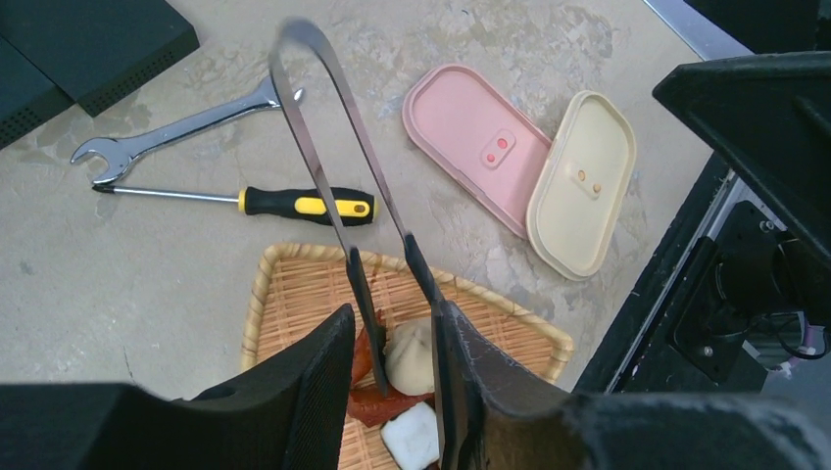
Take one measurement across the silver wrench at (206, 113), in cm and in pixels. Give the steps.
Real span ~ 13.4 cm
Opposite edges: (104, 159), (272, 85)
Span in the image = sqrt((272 - 104)**2 + (159 - 85)**2) = 184 px
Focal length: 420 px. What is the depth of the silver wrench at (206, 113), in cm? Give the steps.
Distance from the camera = focal length * real span / span in the image = 420 * 13.4 / 184 = 30.6 cm
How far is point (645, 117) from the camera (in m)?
0.464
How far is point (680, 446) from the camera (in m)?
0.031
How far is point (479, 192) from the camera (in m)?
0.373
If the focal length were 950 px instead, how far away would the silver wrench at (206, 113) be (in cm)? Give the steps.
Distance from the camera = focal length * real span / span in the image = 950 * 13.4 / 184 = 69.2 cm
